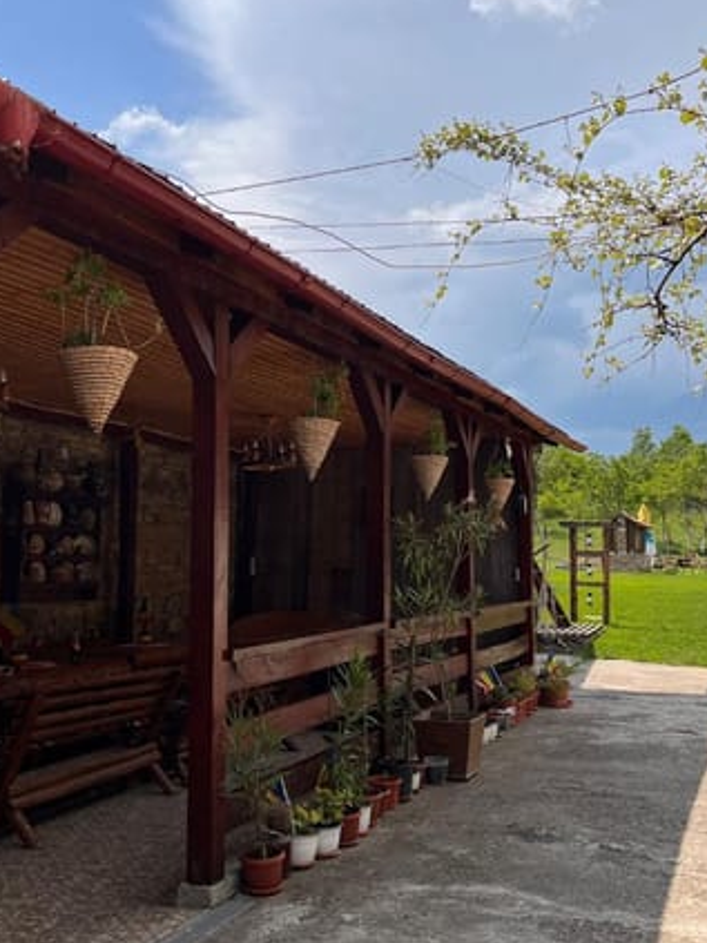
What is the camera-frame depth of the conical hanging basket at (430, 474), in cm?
661.5
